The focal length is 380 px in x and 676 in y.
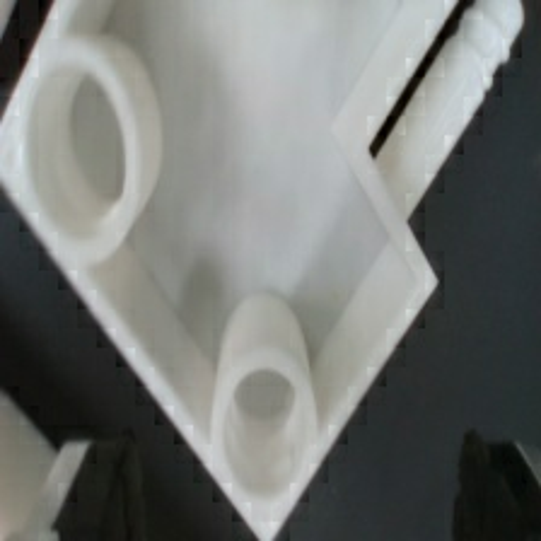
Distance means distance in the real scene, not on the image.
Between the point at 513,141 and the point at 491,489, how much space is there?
0.289 feet

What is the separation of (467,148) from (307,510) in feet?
0.323

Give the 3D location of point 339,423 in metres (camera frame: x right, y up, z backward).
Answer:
(0.020, -0.027, -0.116)

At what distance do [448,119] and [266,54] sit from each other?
0.184 ft

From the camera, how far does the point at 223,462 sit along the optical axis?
0.116 m

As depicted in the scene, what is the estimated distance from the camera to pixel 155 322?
0.122 metres

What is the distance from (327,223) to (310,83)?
0.027 meters

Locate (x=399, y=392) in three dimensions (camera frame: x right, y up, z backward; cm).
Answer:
(4.9, -2.8, -14.9)

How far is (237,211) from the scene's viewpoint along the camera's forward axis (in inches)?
5.16

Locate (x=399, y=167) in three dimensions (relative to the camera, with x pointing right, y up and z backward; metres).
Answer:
(0.038, 0.017, -0.115)

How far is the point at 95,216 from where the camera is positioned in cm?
11.4

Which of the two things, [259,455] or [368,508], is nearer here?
[259,455]

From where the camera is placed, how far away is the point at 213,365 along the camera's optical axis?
0.141 m

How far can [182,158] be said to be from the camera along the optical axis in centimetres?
12.7

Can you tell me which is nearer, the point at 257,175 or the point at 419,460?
the point at 257,175

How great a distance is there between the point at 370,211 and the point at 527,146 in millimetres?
57

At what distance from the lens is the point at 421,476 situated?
0.156 metres

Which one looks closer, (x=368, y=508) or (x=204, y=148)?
(x=204, y=148)

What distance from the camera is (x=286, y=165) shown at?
0.422ft

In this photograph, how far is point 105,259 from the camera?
0.115 meters
